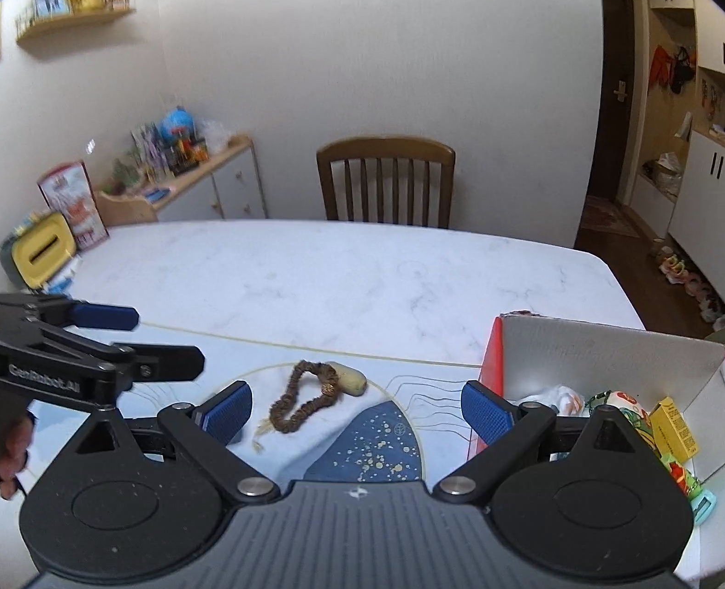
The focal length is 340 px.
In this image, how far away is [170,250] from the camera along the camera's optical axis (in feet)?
2.030

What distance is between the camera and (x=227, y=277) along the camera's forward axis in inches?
20.61

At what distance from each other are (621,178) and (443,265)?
2940mm

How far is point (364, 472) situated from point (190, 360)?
0.619 ft

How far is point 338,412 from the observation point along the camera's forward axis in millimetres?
324

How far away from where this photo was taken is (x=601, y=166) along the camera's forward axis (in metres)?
2.274

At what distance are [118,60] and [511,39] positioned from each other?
53.04 inches

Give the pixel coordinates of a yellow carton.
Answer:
[674,433]

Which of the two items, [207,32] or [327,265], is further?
[207,32]

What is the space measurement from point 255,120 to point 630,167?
112.40 inches

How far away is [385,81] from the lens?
100.8cm

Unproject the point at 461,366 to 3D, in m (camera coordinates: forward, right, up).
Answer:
(0.360, 0.107, -0.077)

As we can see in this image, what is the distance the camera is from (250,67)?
3.349 feet

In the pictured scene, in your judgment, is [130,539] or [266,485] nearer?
[130,539]

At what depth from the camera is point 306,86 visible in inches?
41.48

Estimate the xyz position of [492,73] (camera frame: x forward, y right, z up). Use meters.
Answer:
(0.917, 0.431, 0.734)

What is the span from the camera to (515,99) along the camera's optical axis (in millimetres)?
953

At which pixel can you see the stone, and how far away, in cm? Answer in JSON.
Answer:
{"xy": [349, 379], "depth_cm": 33.4}

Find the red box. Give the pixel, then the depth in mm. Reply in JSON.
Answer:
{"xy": [610, 359], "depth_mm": 252}

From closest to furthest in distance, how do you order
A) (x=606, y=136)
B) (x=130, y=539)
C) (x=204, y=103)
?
(x=130, y=539) → (x=204, y=103) → (x=606, y=136)
